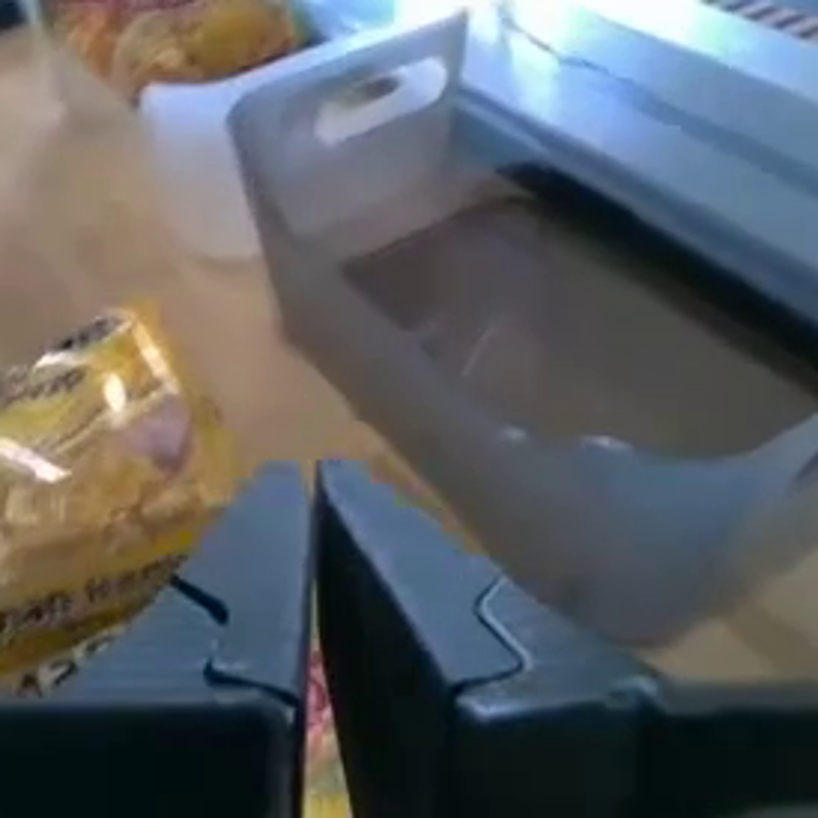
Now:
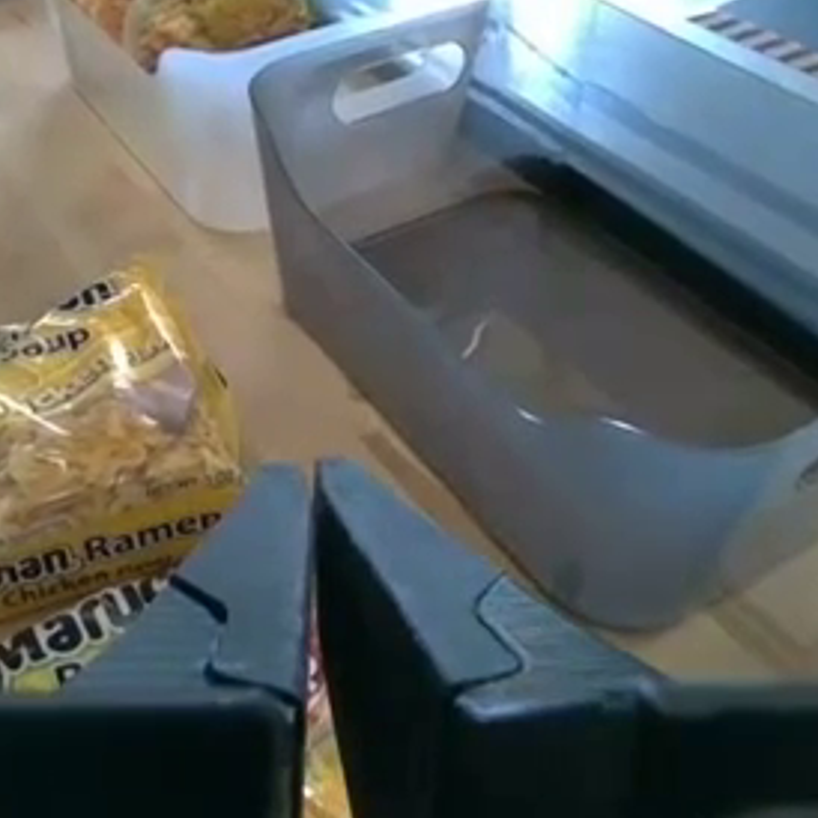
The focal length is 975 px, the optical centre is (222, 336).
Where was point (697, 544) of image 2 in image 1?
[694, 554]
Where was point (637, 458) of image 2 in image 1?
[621, 472]
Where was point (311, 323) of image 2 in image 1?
[308, 347]
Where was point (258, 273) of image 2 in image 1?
[253, 299]
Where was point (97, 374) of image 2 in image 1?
[93, 413]
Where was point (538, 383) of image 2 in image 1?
[539, 393]
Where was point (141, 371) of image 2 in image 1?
[137, 408]
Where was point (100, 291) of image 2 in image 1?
[96, 328]
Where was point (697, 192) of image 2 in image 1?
[691, 189]
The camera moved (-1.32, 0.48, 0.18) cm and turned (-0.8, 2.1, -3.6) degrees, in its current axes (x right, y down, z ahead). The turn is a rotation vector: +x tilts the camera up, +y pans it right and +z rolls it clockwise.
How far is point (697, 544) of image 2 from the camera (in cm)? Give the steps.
In image 1: (694, 554)
Lens distortion: small
With the camera's turn undone = (694, 554) rotated by (0.8, -2.1, 3.6) degrees = (635, 564)
Disparity in x = 635 − 697 = -62 px
Pixels from centre = 635 − 222 = 413 px
Depth = (focal length × move right − pixels from centre × move ahead) ÷ disparity = (975 × (-1.32) − 413 × 0.18) ÷ (-62) = (-1287 − 74.34) ÷ (-62) = -1361.34 ÷ (-62) = 22.0 cm
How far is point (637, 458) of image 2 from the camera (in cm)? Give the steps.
In image 1: (621, 472)
Lens distortion: small
With the camera's turn undone = (621, 472) rotated by (0.8, -2.1, 3.6) degrees = (570, 480)
Disparity in x = 570 − 637 = -67 px
Pixels from centre = 570 − 222 = 348 px
Depth = (focal length × move right − pixels from centre × move ahead) ÷ disparity = (975 × (-1.32) − 348 × 0.18) ÷ (-67) = (-1287 − 62.64) ÷ (-67) = -1349.64 ÷ (-67) = 20.1 cm
